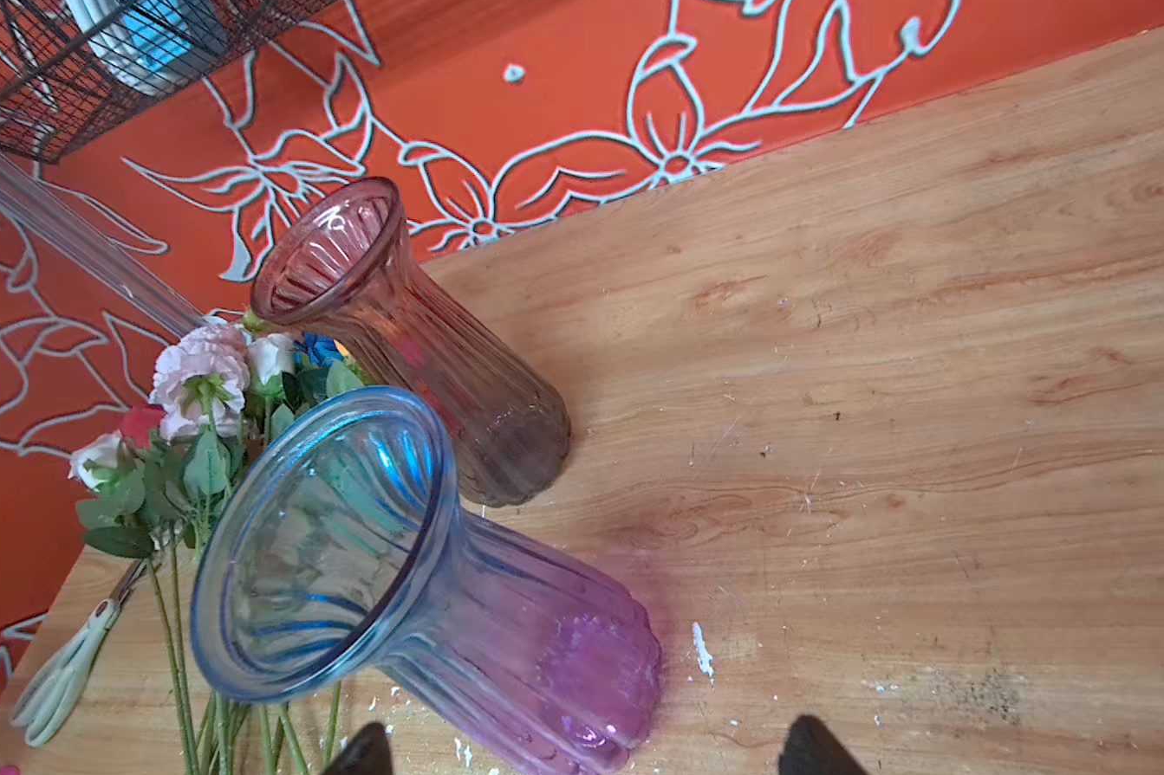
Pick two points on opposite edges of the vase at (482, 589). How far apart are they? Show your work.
Real size ≈ 20.8 cm
Edge pixels: (221, 518), (653, 636)
Apparent size = √((653 − 221)² + (636 − 518)²) = 448 px
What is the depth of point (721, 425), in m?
0.406
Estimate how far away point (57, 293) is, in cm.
73.1
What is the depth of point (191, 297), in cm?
83.1
